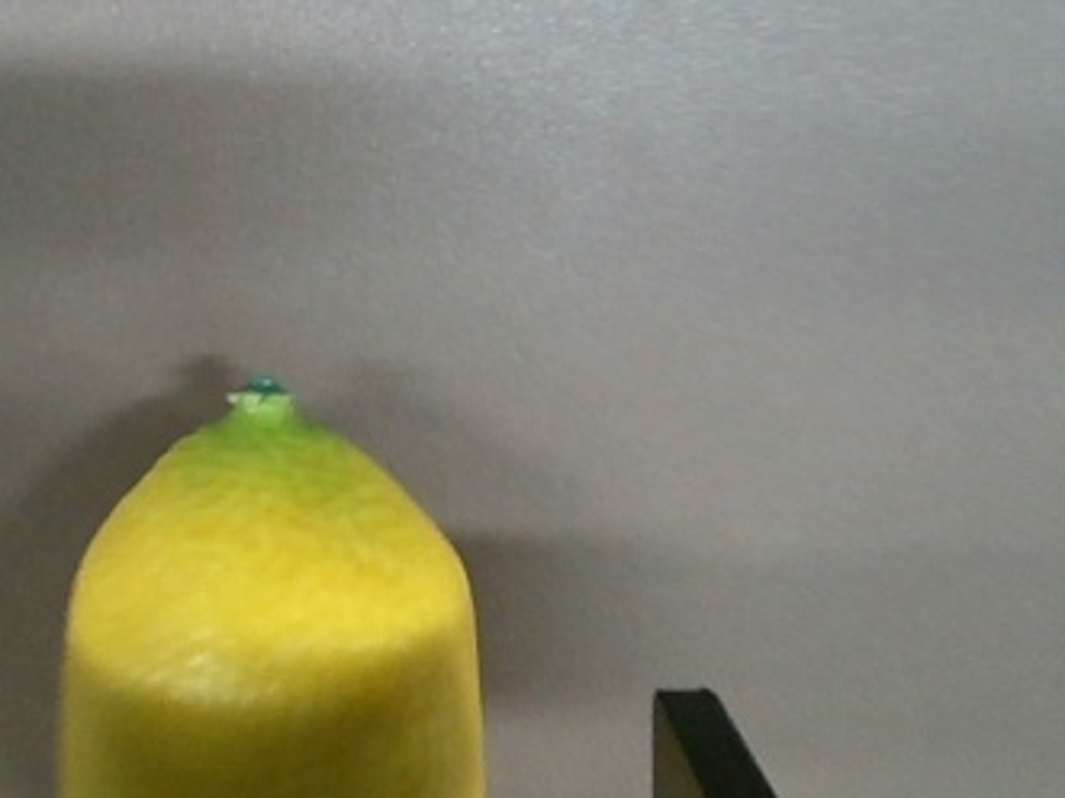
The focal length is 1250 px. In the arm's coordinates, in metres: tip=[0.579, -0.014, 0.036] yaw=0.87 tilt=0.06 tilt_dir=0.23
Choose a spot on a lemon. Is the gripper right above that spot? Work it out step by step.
Lemon: at (275, 748)
Spot straight below the gripper: (289, 709)
Gap right in the picture ≈ -0.002 m
Gap up in the picture ≈ 0.007 m, ignoring height (the point only appears below the landing spot because of the viewpoint)
Picture right, in the arm's axes = (cos(yaw), sin(yaw)) = (cos(0.87), sin(0.87)) = (0.645, 0.764)
Picture up, in the arm's axes = (-sin(yaw), cos(yaw)) = (-0.764, 0.645)
Move = gap right * picture right + gap up * picture up = -0.002 * (0.645, 0.764) + 0.007 * (-0.764, 0.645) = (-0.007, 0.003) m
Goal = tip + move = (0.579, -0.014) + (-0.007, 0.003) = (0.572, -0.011) m
Length of the move = sqrt((-0.007)^2 + 0.003^2) = 0.008 m
Lined up (within 0.02 m)? 0.008 < 0.02, so yes
